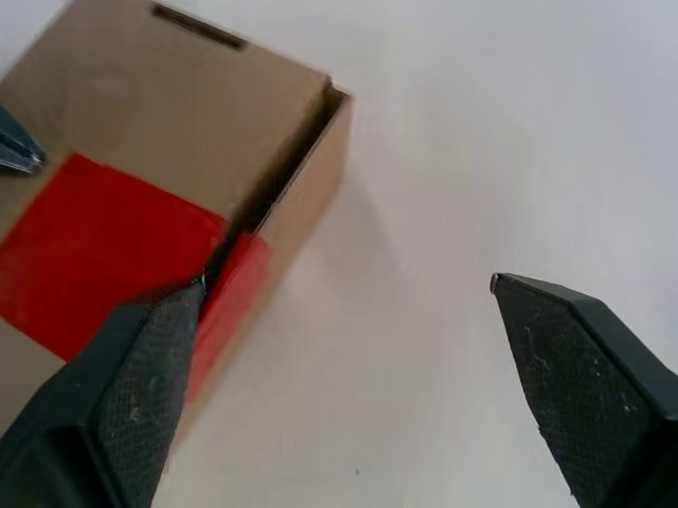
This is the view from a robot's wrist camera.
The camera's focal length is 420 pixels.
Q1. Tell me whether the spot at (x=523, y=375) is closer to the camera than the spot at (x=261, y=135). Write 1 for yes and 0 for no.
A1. 1

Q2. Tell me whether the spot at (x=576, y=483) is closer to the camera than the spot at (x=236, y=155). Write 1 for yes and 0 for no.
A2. 1

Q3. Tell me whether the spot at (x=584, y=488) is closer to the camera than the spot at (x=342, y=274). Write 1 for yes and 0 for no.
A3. 1

